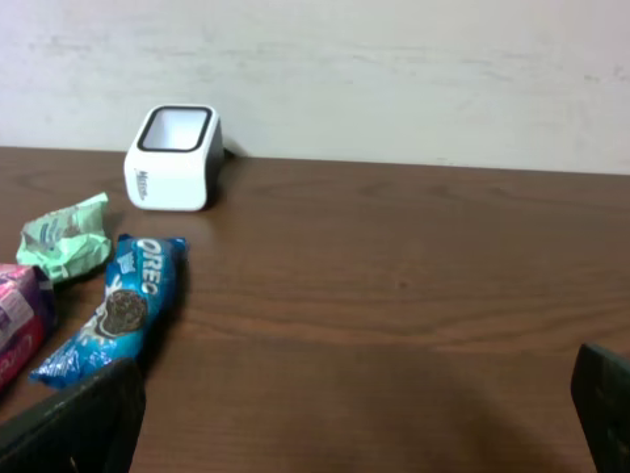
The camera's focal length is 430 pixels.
<question>Figure out whether the blue Oreo pack lies left or right of the hand.</question>
<answer>left</answer>
<question>Figure out whether the green packet lies left or right of the hand.</question>
<answer>left</answer>
<question>How far in front of the end effector tip, along its axis, is the blue Oreo pack? Use cm. Number only.</question>
<answer>19.7</answer>
<question>How far must the jaws travel forward to reach the level of the green packet? Use cm. Number only.</question>
<answer>24.6</answer>
